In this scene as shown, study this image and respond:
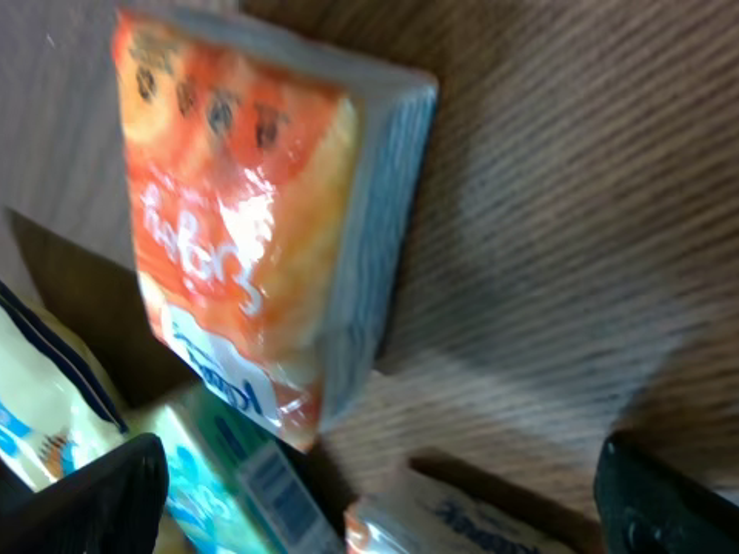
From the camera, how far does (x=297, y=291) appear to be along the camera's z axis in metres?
0.082

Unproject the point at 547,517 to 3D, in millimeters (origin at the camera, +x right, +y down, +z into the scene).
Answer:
(40, 54, 110)

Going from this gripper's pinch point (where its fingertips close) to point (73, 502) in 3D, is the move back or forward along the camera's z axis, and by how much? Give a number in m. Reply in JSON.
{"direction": "back", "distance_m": 0.027}

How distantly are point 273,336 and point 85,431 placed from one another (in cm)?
10.0

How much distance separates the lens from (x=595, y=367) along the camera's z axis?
0.293 ft

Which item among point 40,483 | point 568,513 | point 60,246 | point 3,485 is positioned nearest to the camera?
point 568,513

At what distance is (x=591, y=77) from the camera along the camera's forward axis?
0.234ft

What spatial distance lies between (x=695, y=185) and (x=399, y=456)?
95 mm

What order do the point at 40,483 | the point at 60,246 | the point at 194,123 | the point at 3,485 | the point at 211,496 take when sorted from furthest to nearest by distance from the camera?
the point at 3,485 → the point at 60,246 → the point at 40,483 → the point at 211,496 → the point at 194,123

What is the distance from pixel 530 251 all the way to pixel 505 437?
45 mm

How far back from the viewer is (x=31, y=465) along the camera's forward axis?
170 millimetres

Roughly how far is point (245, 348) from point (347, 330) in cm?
1.9

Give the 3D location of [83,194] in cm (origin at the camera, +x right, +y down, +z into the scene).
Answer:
(-9.7, -2.8, 17.1)

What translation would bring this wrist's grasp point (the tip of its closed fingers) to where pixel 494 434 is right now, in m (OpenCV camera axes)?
(0.026, 0.000, 0.015)

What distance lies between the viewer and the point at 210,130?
0.075 meters

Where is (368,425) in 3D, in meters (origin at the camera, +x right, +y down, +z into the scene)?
(0.000, 0.040, 0.133)

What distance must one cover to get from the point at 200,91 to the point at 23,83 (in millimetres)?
130

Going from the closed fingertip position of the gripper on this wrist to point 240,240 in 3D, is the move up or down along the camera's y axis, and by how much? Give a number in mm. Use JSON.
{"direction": "up", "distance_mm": 40}

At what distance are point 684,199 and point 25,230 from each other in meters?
0.237

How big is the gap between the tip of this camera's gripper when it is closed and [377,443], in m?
0.041

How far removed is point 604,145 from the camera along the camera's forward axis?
0.074 meters

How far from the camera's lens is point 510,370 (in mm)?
100

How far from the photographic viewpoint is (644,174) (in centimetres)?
7.3

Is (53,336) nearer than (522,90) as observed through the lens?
No

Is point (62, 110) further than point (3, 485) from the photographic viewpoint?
No

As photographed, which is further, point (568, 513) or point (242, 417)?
point (242, 417)

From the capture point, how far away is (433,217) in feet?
0.316
